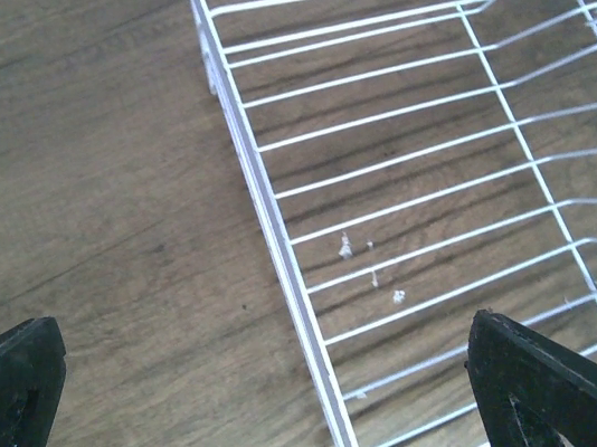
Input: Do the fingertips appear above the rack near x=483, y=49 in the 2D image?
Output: No.
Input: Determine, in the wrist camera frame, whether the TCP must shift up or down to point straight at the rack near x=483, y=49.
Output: Go up.
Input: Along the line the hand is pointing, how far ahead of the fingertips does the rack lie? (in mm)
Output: It's 285 mm.
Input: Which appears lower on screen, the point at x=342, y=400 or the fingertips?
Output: The point at x=342, y=400 is lower in the picture.
